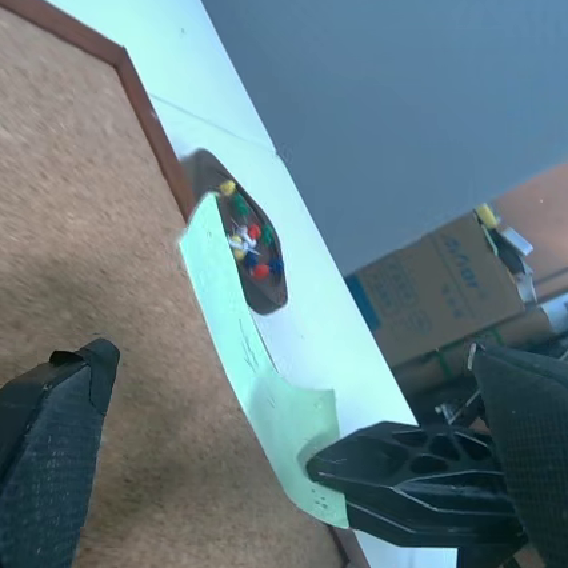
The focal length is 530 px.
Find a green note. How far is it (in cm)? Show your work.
Location: (294, 420)
Edges: (194, 214), (347, 520)
Size in pixels = √((347 − 194)² + (520 − 214)²) = 342 px
Real size ≈ 8.0 cm
Depth = focal length × real size ÷ size in pixels = 530 × 8.0 ÷ 342 = 12.4 cm
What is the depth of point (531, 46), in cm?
52.7
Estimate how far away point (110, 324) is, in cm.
16.6
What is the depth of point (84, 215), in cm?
18.0
